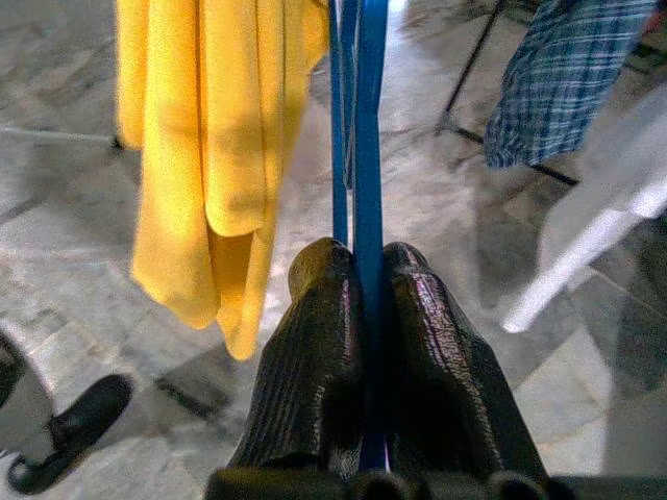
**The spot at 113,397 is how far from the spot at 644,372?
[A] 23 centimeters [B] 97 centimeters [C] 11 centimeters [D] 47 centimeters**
B

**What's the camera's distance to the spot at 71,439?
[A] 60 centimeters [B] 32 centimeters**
A

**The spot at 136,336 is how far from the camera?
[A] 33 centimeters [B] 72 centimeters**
B

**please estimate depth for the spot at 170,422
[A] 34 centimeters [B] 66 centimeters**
B

